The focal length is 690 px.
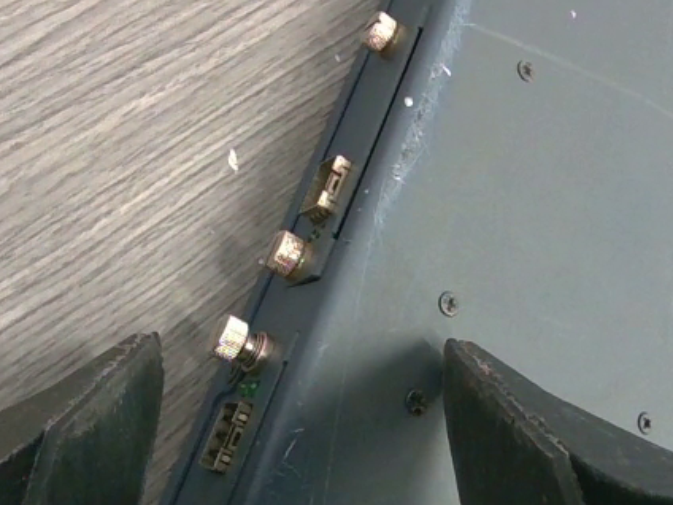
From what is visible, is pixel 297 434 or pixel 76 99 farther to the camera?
pixel 76 99

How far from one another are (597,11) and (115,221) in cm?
14.6

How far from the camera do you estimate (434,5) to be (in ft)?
0.571

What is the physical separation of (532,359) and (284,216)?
7.4 centimetres

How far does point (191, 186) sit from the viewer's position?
17.6 centimetres

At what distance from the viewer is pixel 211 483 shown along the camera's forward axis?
14.2 cm

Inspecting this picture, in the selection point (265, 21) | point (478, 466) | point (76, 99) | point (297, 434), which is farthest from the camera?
point (265, 21)

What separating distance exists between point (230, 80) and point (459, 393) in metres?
0.107

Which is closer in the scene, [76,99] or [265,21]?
[76,99]

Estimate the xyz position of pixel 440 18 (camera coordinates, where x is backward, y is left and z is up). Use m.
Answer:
(-0.172, -0.026, 0.058)

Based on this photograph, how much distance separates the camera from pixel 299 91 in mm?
197

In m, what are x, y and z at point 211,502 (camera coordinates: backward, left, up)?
(-0.138, 0.026, -0.051)

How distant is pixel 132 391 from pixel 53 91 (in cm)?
8.4

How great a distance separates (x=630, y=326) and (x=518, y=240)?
0.141ft

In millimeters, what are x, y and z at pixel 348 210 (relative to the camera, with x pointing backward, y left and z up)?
(-153, -2, 9)

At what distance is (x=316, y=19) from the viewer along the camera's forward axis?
0.204 metres

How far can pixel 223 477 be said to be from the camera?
5.50 inches

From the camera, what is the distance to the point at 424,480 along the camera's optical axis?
149mm

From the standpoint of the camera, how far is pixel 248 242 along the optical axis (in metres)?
0.181

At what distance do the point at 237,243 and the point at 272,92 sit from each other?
0.045 m

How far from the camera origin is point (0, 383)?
0.483 feet

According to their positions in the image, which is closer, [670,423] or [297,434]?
[297,434]

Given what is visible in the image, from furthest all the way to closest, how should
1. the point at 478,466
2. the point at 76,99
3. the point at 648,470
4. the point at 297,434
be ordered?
the point at 76,99
the point at 297,434
the point at 478,466
the point at 648,470
